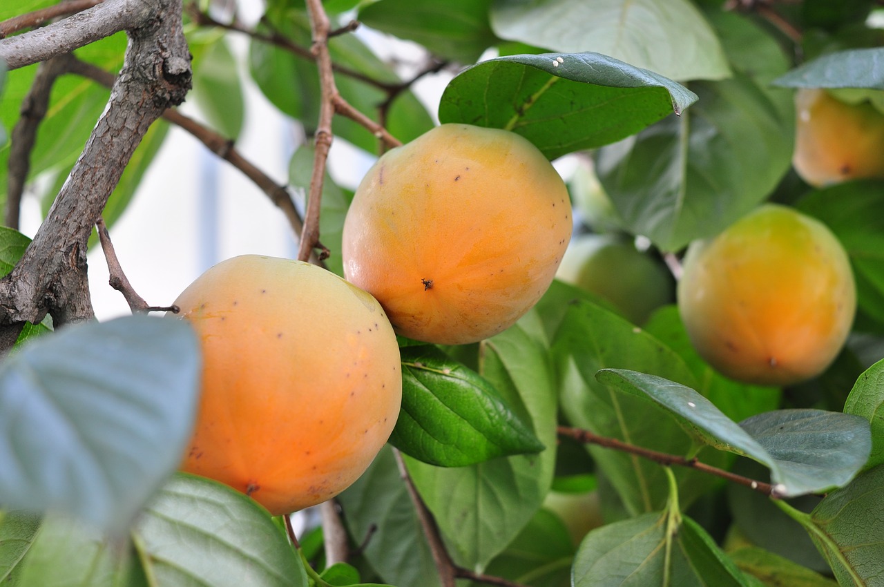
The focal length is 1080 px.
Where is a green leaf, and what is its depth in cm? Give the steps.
Pixel: (766, 435)
Opposite edges: (596, 376), (861, 467)
Span in the image = √((861 − 596)² + (467 − 376)²) = 280 px
True span ≈ 9.2 cm
Distance = focal length × true span / span in the image = 1080 × 9.2 / 280 = 35.5 cm
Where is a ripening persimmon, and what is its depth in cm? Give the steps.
Pixel: (288, 380)
Opposite edges: (271, 258), (308, 505)
Span in the image = √((308 − 271)² + (505 − 258)²) = 250 px
True span ≈ 7.6 cm
Distance = focal length × true span / span in the image = 1080 × 7.6 / 250 = 32.8 cm
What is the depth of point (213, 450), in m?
0.324
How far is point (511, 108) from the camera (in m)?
0.411
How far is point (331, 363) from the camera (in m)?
0.327
